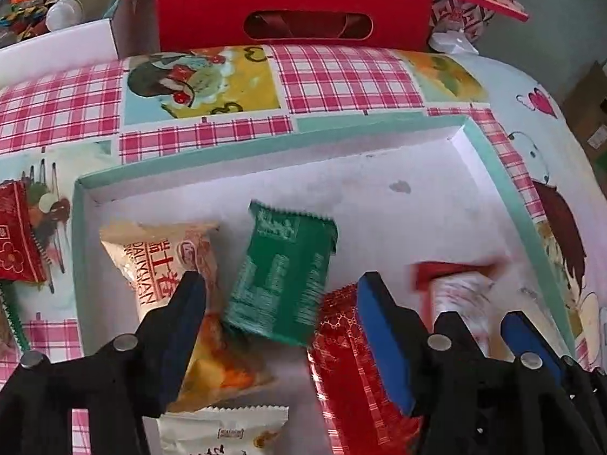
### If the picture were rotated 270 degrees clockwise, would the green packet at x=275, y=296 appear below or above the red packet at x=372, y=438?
below

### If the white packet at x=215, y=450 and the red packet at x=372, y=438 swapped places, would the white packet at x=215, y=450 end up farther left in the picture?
no

